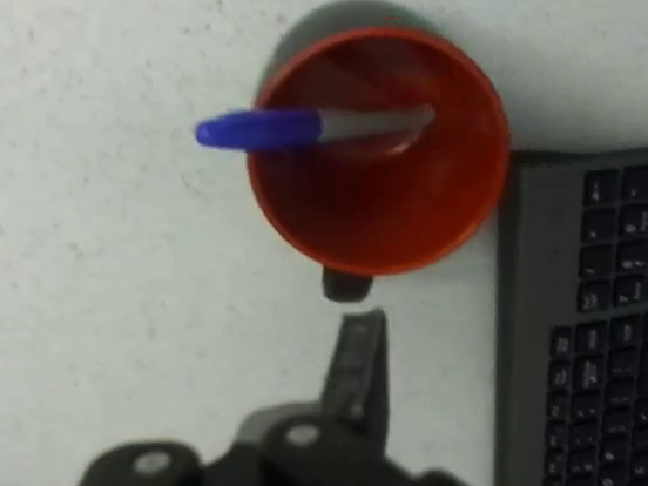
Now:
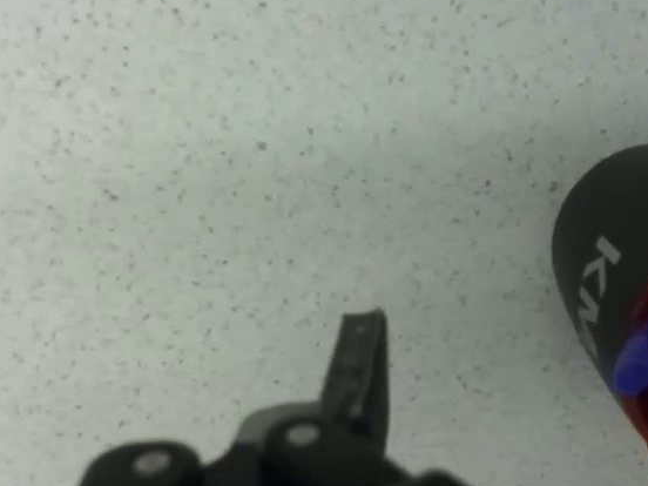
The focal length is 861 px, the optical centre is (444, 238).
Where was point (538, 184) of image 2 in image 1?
[265, 13]
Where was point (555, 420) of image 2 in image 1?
[268, 235]
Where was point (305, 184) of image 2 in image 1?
out of view
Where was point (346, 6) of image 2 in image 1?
out of view
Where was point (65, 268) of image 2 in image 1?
out of view
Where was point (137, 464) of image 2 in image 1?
on the gripper
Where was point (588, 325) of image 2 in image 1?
hidden
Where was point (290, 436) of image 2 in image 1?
on the gripper
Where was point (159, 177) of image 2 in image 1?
out of view
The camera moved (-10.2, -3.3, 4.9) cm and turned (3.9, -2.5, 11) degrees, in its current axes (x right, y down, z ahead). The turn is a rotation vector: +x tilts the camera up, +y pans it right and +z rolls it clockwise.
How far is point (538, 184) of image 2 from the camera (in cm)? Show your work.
Match in image 1: (265, 13)
Lens distortion: small
Without the rotation = (265, 13) rotated by (-3.9, 2.5, -11) degrees = (273, 110)
Shift in x = 273 − 538 = -265 px
Pixels from centre = 273 − 444 = -171 px
Depth = (focal length × move right − pixels from centre × move ahead) ÷ shift = (861 × (-10.2) − (-171) × 4.9) ÷ (-265) = (-8782.2 − (-837.9)) ÷ (-265) = -7944.3 ÷ (-265) = 30.0 cm
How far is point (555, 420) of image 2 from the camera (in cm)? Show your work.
Match in image 1: (268, 235)
Lens distortion: small
Without the rotation = (268, 235) rotated by (-3.9, 2.5, -11) degrees = (314, 323)
Shift in x = 314 − 555 = -241 px
Pixels from centre = 314 − 444 = -130 px
Depth = (focal length × move right − pixels from centre × move ahead) ÷ shift = (861 × (-10.2) − (-130) × 4.9) ÷ (-241) = (-8782.2 − (-637)) ÷ (-241) = -8145.2 ÷ (-241) = 33.8 cm
